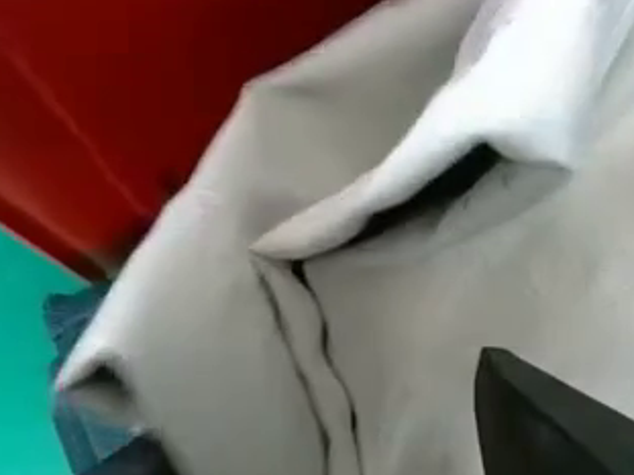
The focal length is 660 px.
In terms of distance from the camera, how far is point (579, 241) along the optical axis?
0.164 m

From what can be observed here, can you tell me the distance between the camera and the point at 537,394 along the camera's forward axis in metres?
0.085

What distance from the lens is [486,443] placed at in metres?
0.097

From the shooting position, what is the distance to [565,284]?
163 mm

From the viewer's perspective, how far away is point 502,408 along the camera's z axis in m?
0.090

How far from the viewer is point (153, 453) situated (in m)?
0.067

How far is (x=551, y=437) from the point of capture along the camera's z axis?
76 mm

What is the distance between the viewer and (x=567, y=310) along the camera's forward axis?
16.2 cm
